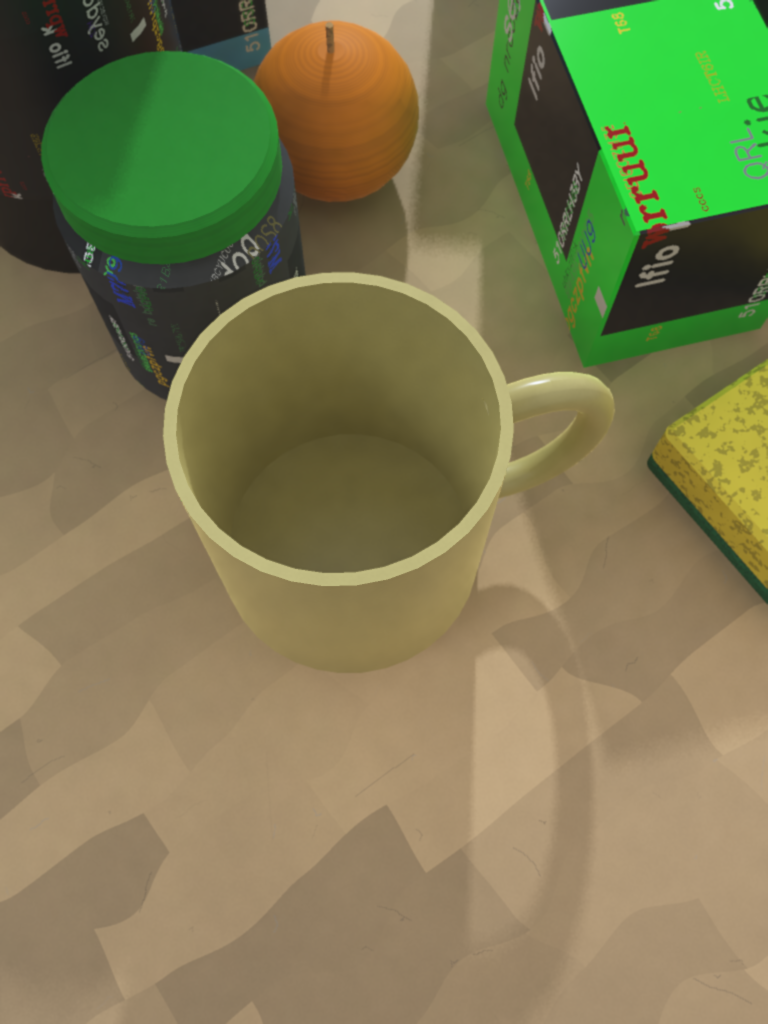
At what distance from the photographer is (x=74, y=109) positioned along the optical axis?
258 mm

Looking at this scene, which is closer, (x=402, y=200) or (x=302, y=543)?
(x=302, y=543)

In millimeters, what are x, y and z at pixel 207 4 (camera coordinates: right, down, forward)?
(-64, -185, 354)

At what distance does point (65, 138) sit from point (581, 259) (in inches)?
6.29

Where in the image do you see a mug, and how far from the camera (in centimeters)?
(356, 461), 32.0 centimeters

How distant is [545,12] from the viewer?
0.299 meters

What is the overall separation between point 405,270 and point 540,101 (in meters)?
0.072

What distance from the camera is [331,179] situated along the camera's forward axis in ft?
1.090

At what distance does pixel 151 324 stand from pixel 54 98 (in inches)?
2.77

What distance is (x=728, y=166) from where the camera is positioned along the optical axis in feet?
0.910

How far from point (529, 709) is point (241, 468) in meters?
0.115

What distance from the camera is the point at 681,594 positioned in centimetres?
30.8

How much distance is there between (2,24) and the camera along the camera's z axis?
253 mm

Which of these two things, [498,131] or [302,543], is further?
[498,131]

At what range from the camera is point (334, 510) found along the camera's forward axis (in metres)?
0.314

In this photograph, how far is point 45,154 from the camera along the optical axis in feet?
0.830

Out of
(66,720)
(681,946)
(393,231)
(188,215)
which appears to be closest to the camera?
(188,215)

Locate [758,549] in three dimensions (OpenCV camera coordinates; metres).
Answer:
(0.112, 0.011, 0.292)
